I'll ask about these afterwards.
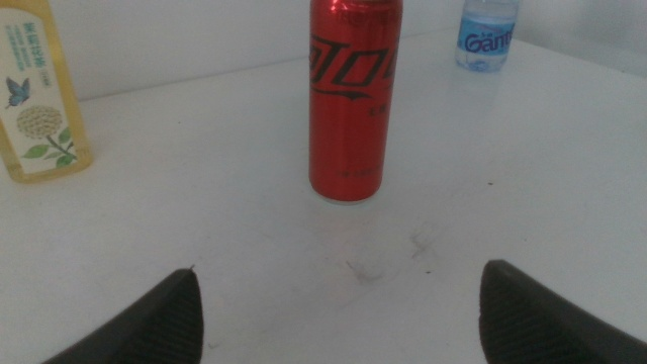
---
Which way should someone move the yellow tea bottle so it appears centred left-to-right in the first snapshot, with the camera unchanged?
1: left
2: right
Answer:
2: right
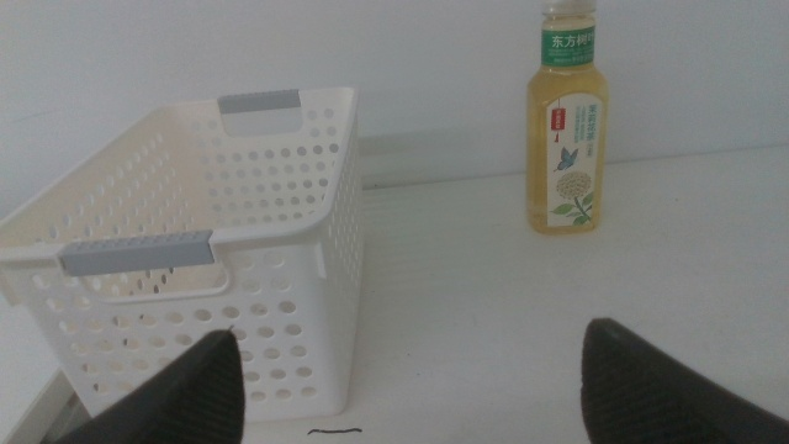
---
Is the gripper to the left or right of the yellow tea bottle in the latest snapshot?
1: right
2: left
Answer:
2: left
